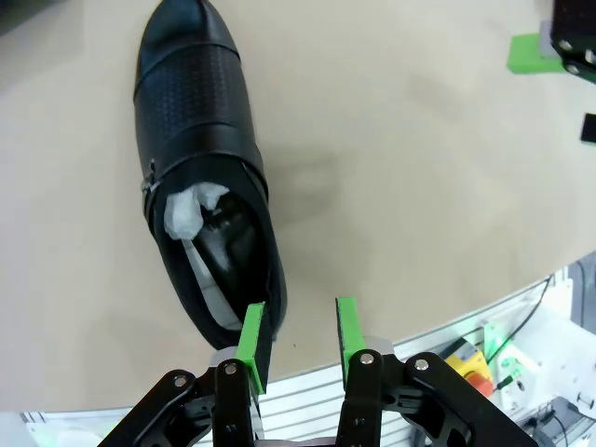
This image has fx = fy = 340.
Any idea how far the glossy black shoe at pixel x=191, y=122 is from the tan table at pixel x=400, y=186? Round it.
Best guess: 18 centimeters.

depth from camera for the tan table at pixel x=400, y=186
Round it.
The camera is 29 centimeters from the tan table at pixel x=400, y=186.

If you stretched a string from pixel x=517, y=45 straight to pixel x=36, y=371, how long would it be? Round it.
Around 48 centimeters, point to point.

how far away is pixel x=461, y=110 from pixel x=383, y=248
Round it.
I'd say 15 centimeters.

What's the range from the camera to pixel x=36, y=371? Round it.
Roughly 26 centimeters from the viewpoint.

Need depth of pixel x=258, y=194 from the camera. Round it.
Looks like 18 centimeters.

